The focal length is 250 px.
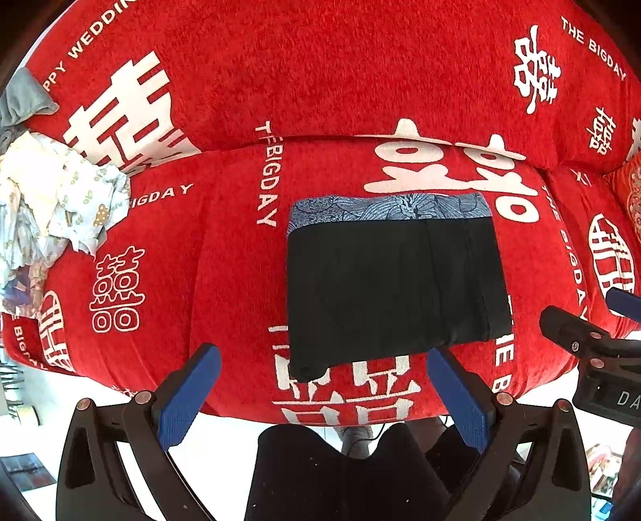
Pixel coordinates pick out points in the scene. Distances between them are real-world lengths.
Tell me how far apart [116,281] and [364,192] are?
506 mm

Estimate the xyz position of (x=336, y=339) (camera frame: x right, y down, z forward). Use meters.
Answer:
(0.015, 0.069, 0.253)

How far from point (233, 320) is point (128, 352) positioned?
245 millimetres

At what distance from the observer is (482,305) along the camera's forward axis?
0.811 feet

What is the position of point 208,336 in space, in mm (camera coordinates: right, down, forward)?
(-179, 99, 352)

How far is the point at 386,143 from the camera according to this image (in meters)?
0.416

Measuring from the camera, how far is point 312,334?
256mm

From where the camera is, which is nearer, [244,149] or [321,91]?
[321,91]

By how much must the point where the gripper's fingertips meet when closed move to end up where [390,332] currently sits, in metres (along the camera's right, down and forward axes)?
(0.072, 0.028, 0.122)

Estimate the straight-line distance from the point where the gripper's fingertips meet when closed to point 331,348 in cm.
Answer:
12.9

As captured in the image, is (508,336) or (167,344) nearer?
(508,336)

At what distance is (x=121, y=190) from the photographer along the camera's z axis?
16.27 inches

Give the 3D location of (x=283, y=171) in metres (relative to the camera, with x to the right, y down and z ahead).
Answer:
(-0.070, -0.182, 0.414)

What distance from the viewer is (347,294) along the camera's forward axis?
0.869ft

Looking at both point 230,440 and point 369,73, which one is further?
point 230,440

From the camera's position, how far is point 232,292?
1.187 feet

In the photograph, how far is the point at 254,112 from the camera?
0.364 meters

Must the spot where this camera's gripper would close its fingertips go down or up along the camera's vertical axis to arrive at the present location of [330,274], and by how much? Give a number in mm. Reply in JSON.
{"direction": "up", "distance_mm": 33}

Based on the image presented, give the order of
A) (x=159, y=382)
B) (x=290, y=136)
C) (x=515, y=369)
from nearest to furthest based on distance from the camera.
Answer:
1. (x=515, y=369)
2. (x=159, y=382)
3. (x=290, y=136)

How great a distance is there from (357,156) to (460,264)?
264 millimetres

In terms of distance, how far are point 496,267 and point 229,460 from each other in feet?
3.669

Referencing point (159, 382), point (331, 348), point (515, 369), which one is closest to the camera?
point (331, 348)

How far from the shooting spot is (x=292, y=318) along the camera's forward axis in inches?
10.49

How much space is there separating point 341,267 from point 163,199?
418 mm

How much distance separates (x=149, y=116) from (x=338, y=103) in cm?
37.7

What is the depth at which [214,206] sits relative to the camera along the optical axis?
0.429 meters

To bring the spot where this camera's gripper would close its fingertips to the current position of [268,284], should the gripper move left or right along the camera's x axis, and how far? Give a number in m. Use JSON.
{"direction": "left", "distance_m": 0.078}
